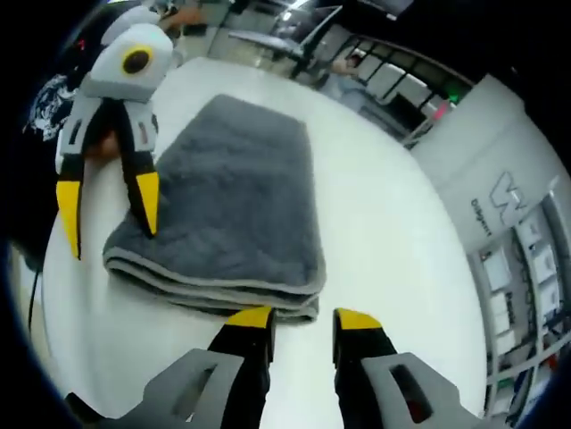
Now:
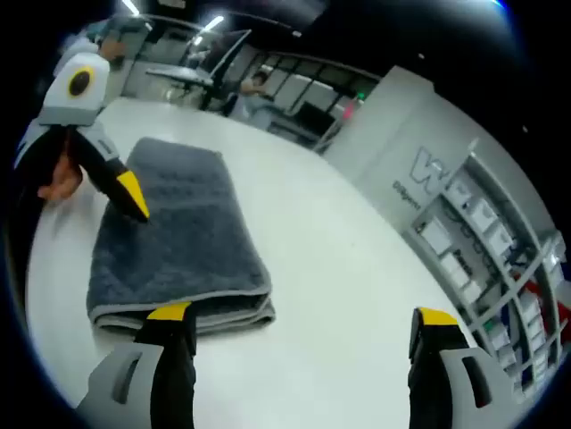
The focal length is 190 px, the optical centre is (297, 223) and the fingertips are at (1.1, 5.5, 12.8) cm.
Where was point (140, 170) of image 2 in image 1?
[211, 123]
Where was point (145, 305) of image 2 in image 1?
[166, 269]
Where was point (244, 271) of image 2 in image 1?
[298, 258]
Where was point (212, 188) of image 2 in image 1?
[288, 156]
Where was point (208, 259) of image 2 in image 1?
[260, 234]
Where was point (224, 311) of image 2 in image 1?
[259, 293]
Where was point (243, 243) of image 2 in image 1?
[306, 223]
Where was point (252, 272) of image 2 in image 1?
[307, 262]
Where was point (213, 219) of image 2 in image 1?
[280, 189]
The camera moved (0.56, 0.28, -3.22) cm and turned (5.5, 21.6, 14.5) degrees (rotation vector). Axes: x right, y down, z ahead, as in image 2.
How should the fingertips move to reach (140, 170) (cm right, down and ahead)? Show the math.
In image 1: (211, 123)
Lens distortion: too large to triangulate
Depth ≈ 18.3 cm
Right of the camera ≈ -21.4 cm
Down from the camera ≈ -7.2 cm
From the fingertips = (right, down, depth) − fingertips = (-21.4, -7.2, 18.3) − (1.1, 5.5, 12.8) = (-22.5, -12.7, 5.5) cm
If I closed now, would that point be between the fingertips? no
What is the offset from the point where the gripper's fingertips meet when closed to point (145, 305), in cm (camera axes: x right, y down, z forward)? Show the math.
In image 1: (166, 269)
Lens distortion: too large to triangulate
Depth ≈ 8.9 cm
Right of the camera ≈ -10.5 cm
Down from the camera ≈ 5.7 cm
From the fingertips = (right, down, depth) − fingertips = (-10.5, 5.7, 8.9) − (1.1, 5.5, 12.8) = (-11.6, 0.2, -3.9) cm
If I closed now, would that point be between the fingertips? no
